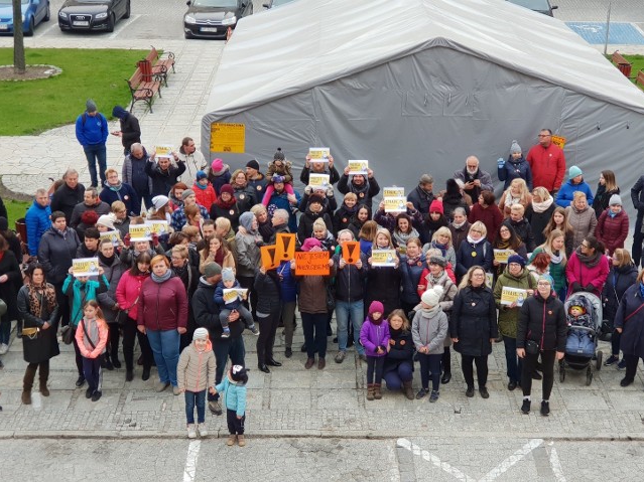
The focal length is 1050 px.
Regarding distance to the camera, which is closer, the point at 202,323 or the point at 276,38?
the point at 202,323

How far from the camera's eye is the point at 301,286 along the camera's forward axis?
1220cm

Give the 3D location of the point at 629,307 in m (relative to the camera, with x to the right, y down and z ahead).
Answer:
(3.42, 0.74, 11.63)

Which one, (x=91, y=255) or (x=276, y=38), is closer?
(x=91, y=255)

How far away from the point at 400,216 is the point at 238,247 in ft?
6.67

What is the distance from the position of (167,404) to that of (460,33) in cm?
835

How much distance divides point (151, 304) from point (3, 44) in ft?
67.8

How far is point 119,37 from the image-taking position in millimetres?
31017

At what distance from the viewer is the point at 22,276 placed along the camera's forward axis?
12.5 metres

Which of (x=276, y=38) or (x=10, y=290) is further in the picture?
(x=276, y=38)

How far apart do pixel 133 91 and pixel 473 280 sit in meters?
13.6

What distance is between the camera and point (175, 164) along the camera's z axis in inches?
623

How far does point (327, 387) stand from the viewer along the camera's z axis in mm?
12056

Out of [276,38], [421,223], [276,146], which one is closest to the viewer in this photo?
[421,223]

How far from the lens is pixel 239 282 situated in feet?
41.4

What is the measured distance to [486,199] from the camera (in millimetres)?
13861

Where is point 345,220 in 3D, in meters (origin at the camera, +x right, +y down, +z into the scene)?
(0.30, -0.26, 13.62)

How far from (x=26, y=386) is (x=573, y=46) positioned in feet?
42.4

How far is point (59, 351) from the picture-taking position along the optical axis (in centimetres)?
1281

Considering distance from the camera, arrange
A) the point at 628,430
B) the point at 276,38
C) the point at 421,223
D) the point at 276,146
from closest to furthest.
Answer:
the point at 628,430 → the point at 421,223 → the point at 276,146 → the point at 276,38

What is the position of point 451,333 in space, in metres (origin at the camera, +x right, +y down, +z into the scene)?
(1.43, 1.03, 11.59)

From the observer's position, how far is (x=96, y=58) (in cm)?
2794

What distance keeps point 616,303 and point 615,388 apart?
1.00 m
